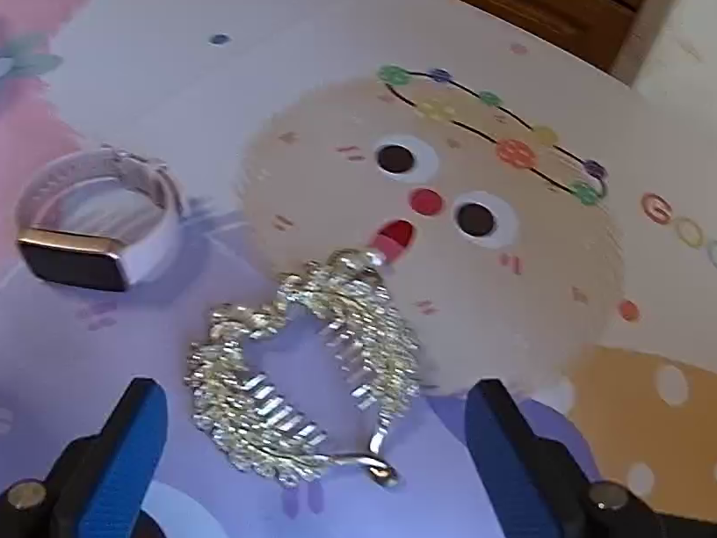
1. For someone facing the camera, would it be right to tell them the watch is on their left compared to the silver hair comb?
No
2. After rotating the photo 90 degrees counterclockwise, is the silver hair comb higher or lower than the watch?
Higher
